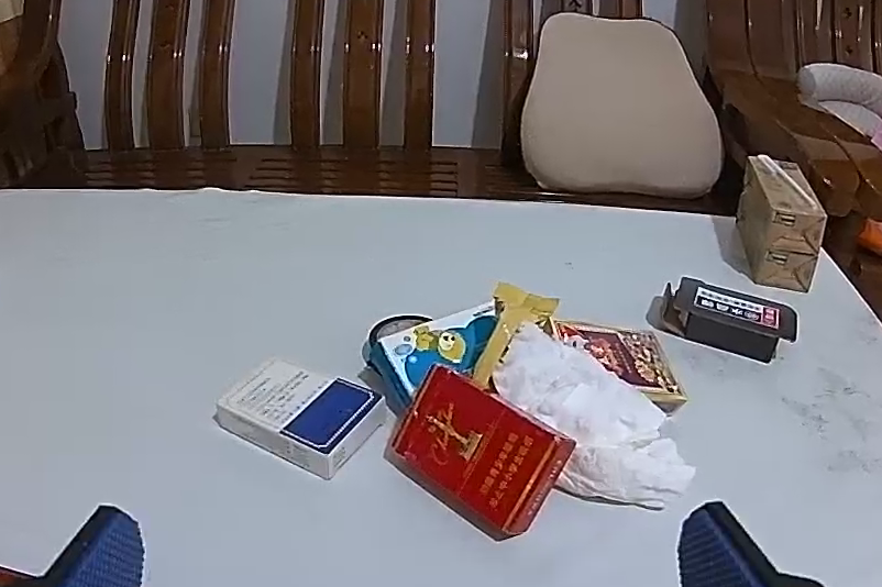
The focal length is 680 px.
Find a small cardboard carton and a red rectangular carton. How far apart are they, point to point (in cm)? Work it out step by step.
Small cardboard carton: pixel (778, 209), depth ≈ 50.9 cm
Red rectangular carton: pixel (497, 462), depth ≈ 33.5 cm
Offset in the image plane ≈ 31.7 cm
Depth offset = 50.9 - 33.5 = 17.4 cm
Distance = sqrt(offset in the image plane^2 + depth offset^2) = sqrt(31.7^2 + 17.4^2) = 36.2 cm
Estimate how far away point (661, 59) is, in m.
1.26
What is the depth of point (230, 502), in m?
0.36
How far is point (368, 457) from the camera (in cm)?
38.9
